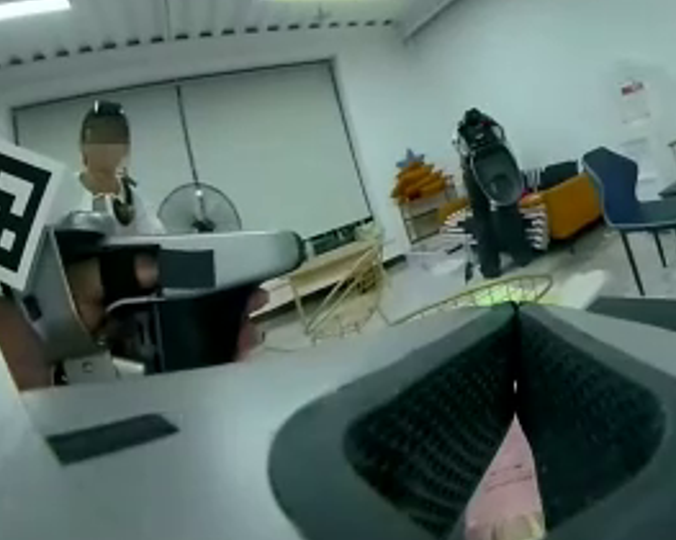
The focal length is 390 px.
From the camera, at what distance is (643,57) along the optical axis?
188.0 cm

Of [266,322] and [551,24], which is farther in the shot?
[266,322]

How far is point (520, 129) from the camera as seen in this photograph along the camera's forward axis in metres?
3.31

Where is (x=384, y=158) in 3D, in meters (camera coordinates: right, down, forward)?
(0.504, -1.314, 4.668)

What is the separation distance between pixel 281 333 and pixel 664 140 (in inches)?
140.84

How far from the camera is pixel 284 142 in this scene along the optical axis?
447.0cm

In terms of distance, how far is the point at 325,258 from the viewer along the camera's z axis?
4.33m

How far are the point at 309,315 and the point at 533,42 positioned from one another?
3322 millimetres

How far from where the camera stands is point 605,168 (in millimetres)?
1662

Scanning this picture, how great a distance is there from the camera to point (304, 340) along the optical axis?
3486 mm

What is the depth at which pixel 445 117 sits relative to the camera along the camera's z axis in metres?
4.28

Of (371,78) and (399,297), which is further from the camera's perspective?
(371,78)

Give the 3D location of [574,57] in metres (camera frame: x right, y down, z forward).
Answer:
(1.845, -1.674, 2.425)

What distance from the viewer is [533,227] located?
2800 mm

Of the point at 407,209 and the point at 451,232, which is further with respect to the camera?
the point at 407,209

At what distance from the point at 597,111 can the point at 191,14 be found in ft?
12.64

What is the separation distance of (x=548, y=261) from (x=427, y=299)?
95.1 centimetres

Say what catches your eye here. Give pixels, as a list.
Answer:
- pink bottle (502,487)
